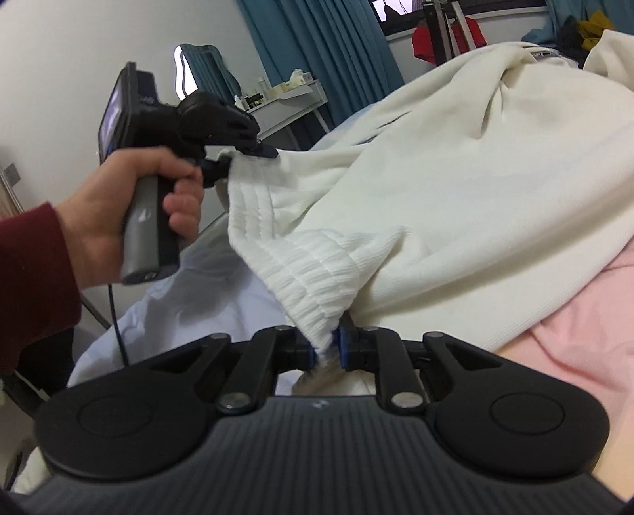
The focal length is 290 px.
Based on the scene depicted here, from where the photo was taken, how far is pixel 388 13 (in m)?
1.369

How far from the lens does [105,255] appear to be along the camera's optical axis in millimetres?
199

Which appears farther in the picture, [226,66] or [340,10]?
[226,66]

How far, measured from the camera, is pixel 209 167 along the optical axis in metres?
0.308

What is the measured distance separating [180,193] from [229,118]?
0.097 metres

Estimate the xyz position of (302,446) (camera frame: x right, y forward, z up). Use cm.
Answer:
(-0.4, 4.6, -3.7)

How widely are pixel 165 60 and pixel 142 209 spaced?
67.79 inches

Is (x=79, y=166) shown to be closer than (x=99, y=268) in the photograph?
No

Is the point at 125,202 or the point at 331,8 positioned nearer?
the point at 125,202

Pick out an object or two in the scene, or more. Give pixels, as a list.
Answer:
- white garment (456, 190)
- bed (594, 301)
- dark red sleeve (32, 285)

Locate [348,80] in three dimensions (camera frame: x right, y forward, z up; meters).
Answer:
(0.162, 1.637, 1.058)

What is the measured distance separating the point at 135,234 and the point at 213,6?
2.239m

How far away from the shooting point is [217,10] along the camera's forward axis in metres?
1.499

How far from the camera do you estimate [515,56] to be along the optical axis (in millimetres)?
261

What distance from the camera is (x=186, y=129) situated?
25.0 cm

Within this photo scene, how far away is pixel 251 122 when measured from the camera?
11.81 inches

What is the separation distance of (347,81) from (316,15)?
0.500m

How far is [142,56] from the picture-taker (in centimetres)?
117.6
